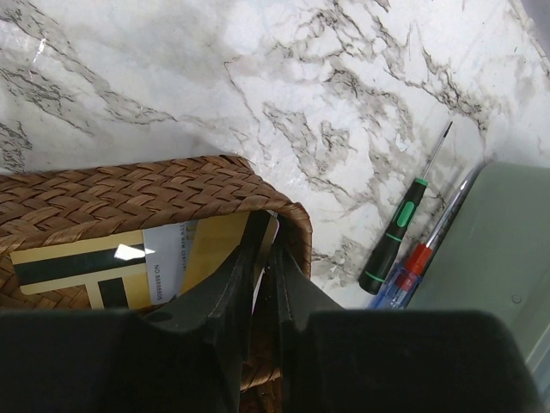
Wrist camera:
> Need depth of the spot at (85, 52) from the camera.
155 mm
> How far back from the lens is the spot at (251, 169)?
199 mm
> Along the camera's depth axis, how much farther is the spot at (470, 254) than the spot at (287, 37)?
84 mm
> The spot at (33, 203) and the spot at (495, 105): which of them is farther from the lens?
the spot at (495, 105)
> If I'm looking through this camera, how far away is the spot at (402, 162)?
256 mm
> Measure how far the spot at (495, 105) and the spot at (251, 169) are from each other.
220 mm
